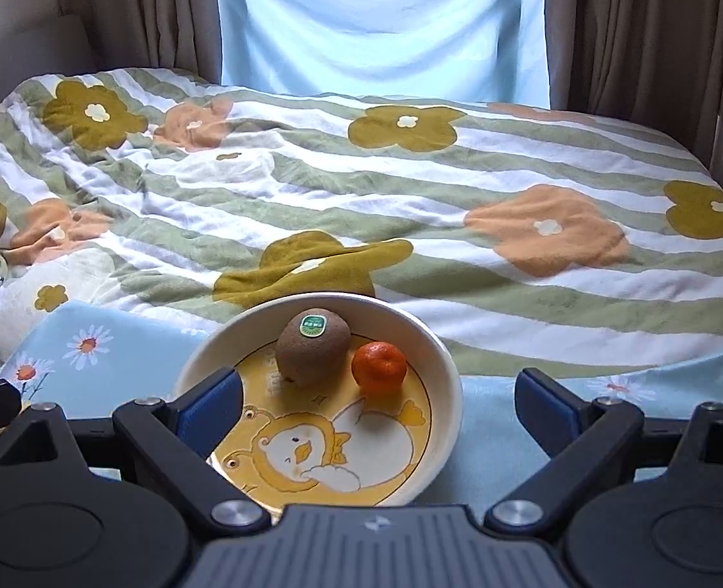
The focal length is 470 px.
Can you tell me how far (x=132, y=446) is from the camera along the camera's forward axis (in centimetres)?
7.8

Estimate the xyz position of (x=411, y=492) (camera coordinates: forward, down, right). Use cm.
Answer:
(25.7, 11.4, 2.8)

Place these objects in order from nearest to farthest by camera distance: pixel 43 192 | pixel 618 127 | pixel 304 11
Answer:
pixel 43 192
pixel 618 127
pixel 304 11

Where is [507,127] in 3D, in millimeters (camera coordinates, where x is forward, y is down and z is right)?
(1052, -392, 347)

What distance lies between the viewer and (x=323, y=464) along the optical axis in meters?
0.31

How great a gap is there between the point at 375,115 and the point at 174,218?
21.68 inches

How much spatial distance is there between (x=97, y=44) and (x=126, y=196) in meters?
0.91

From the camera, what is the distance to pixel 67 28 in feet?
4.15

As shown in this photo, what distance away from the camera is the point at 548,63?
4.115 feet

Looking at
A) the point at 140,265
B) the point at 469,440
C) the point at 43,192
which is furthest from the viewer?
the point at 43,192

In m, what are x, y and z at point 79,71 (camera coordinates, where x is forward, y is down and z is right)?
(1.365, -0.776, -1.025)

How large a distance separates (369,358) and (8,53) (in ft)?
5.06

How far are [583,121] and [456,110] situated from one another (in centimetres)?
34.3

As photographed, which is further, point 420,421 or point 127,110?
point 127,110

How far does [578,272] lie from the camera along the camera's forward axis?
0.70 m

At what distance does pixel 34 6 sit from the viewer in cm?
116.4

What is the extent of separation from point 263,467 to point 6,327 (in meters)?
0.67

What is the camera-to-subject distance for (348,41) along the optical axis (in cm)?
142.6

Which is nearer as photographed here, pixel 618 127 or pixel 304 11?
pixel 618 127

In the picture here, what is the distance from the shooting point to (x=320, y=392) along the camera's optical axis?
0.35 m

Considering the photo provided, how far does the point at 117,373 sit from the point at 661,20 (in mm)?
1466

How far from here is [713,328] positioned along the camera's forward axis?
0.55 m

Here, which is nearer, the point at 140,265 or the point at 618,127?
the point at 140,265
